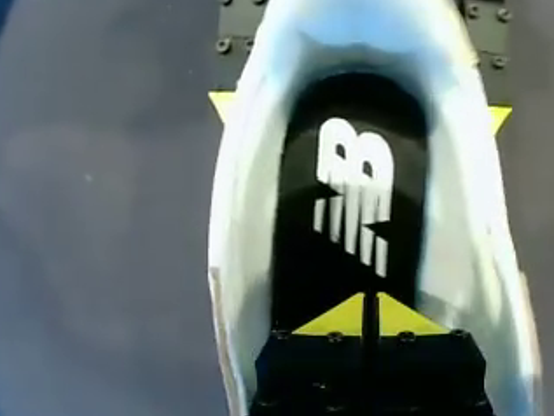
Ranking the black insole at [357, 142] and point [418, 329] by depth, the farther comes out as the black insole at [357, 142].
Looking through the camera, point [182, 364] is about 20 cm away.
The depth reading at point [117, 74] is 21 cm.
